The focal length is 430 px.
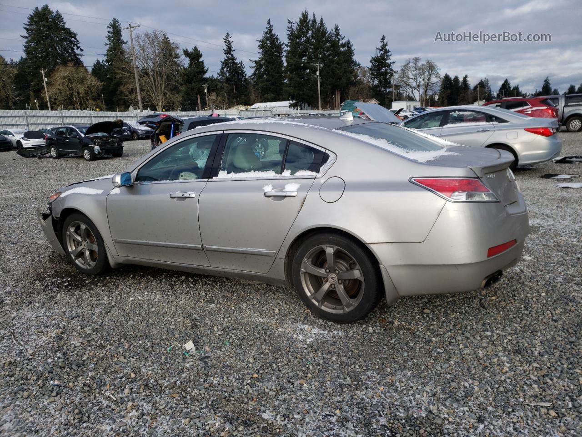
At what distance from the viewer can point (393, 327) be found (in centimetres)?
322

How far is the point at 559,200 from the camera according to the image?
7004 millimetres

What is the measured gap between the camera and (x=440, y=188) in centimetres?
277

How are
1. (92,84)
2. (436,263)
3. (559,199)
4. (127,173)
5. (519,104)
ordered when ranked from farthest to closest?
(92,84) > (519,104) > (559,199) > (127,173) > (436,263)

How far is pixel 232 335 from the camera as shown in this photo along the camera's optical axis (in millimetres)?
3232

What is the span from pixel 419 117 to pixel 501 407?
845 cm

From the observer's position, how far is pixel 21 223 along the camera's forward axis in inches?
287

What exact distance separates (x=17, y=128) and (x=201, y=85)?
43.0m

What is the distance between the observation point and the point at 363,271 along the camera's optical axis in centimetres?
299

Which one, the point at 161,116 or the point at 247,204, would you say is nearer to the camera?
the point at 247,204

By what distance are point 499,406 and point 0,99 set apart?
73858mm

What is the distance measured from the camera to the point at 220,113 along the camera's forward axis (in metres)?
52.8

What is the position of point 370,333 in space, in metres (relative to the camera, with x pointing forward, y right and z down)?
(3.15, 0.57, 0.83)

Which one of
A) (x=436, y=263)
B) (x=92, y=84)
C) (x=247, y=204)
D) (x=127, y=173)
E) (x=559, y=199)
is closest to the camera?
(x=436, y=263)

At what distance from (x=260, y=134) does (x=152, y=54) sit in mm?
65584

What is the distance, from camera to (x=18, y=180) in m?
13.5

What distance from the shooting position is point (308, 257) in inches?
126

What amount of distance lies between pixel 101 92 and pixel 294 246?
278ft

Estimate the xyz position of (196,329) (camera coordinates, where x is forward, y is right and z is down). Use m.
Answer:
(3.35, -0.73, 0.86)

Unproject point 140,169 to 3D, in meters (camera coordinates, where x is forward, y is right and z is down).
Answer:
(4.17, -1.45, -0.47)

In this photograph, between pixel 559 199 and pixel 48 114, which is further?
pixel 48 114

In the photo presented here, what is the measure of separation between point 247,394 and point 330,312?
3.08 ft

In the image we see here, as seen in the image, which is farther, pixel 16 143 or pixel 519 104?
pixel 16 143
